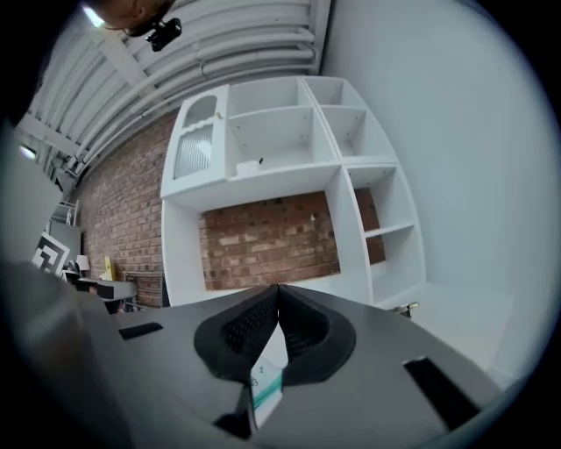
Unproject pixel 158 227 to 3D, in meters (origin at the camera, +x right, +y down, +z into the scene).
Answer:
(-0.847, 0.037, 0.720)

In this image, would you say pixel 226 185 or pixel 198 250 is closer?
pixel 226 185

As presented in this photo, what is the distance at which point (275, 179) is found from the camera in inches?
18.73

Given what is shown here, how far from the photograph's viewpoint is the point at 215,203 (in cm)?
60.2

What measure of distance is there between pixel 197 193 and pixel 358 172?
2.062 ft

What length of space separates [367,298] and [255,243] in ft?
1.844

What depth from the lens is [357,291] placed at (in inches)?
16.79

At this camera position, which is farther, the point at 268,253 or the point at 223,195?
the point at 268,253

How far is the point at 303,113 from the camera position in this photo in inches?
20.03

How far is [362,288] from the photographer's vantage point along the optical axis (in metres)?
0.393

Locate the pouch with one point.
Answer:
[267,379]

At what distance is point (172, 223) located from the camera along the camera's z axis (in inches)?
17.98

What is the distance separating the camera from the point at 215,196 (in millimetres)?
525

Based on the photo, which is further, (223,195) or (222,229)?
(222,229)

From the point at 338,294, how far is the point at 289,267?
276mm

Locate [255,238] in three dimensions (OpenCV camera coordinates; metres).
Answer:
(-0.138, 0.086, 0.702)

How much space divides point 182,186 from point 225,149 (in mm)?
210

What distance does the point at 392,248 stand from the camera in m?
0.521
